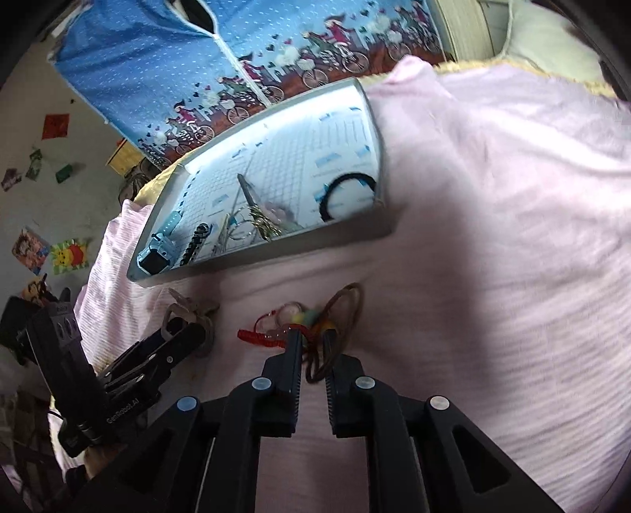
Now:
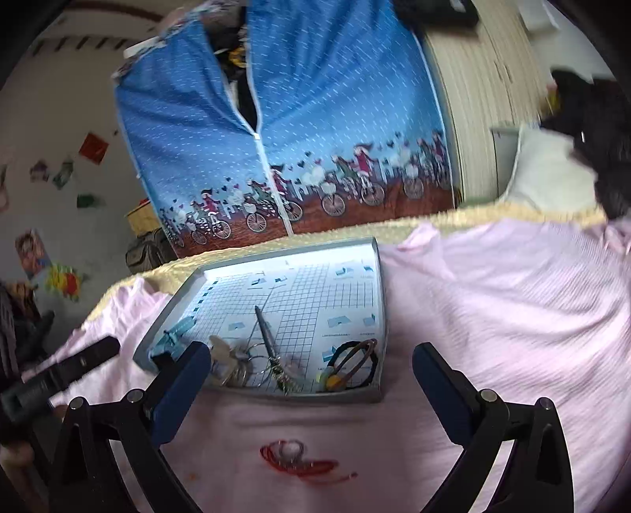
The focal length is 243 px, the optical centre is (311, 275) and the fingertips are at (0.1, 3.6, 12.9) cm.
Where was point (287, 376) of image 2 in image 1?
[270, 222]
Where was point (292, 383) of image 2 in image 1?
[277, 229]
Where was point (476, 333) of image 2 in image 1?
[495, 147]
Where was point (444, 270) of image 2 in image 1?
[442, 91]
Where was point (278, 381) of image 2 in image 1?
[261, 230]
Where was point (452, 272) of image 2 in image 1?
[452, 95]
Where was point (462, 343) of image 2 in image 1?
[480, 160]
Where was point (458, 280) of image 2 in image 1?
[460, 102]
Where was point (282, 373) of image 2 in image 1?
[263, 219]
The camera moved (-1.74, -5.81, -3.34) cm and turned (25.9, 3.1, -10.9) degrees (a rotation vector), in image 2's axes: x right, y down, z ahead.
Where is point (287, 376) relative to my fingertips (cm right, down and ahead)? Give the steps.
Same point in image 1: (270, 222)
Lens distortion: too large to triangulate
Estimated depth ≈ 20.6 cm
Right of the camera ≈ -2.2 cm
Down from the camera ≈ 9.2 cm
Offset = (right, down, depth) - fingertips = (-2.2, 9.2, 20.6) - (0.1, 3.6, 12.9) = (-2.3, 5.6, 7.7) cm
Would closing now pinch that exact spot? no
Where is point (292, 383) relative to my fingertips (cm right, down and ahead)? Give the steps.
Same point in image 1: (277, 229)
Lens distortion: too large to triangulate
Estimated depth ≈ 20.2 cm
Right of the camera ≈ -1.8 cm
Down from the camera ≈ 9.8 cm
Offset = (right, down, depth) - fingertips = (-1.8, 9.8, 20.2) - (0.1, 3.6, 12.9) = (-1.9, 6.2, 7.3) cm
Would closing now pinch that exact spot? no
